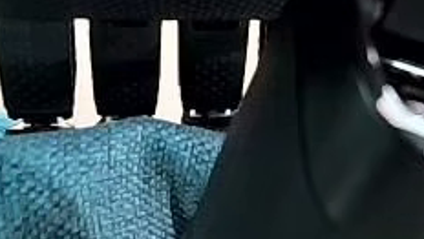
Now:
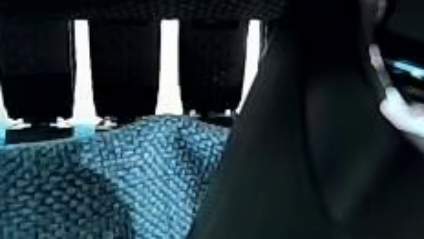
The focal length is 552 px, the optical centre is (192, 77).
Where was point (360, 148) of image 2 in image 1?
on the gripper
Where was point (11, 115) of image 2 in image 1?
on the gripper
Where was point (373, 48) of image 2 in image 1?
on the gripper
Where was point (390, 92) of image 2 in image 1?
on the gripper
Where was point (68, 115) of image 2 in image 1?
on the gripper
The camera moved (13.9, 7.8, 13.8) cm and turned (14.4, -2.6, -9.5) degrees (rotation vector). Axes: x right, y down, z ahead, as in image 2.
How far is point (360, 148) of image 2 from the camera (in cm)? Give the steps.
Match in image 1: it moves with the camera, so can't triangulate
Depth ≈ 6.0 cm
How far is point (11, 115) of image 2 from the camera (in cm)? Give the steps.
Match in image 1: it moves with the camera, so can't triangulate
Depth ≈ 10.8 cm
